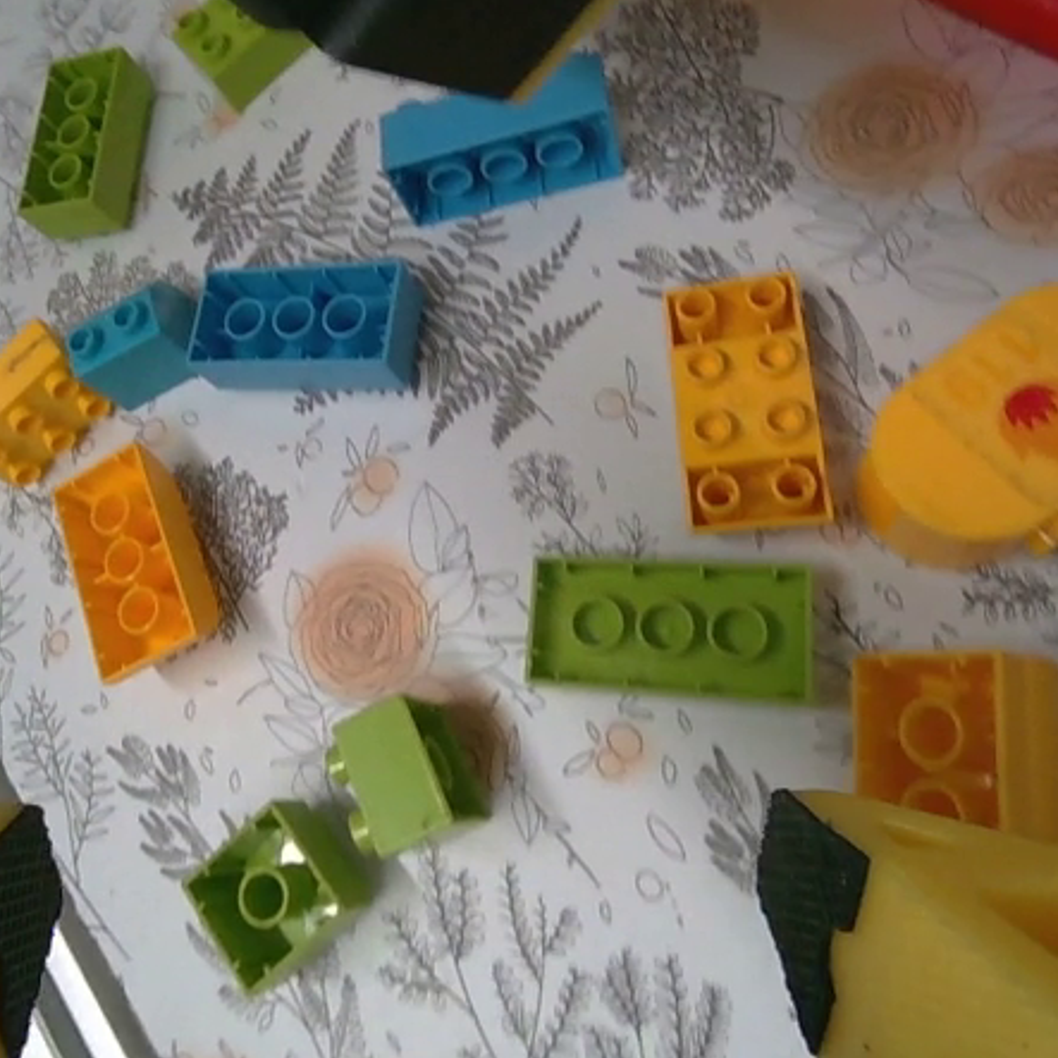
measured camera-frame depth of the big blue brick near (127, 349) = 11 inches.
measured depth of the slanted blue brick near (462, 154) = 10 inches.
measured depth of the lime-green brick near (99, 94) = 13 inches.
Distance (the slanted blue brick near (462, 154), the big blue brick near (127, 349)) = 4 inches.
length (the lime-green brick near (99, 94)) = 3 inches.
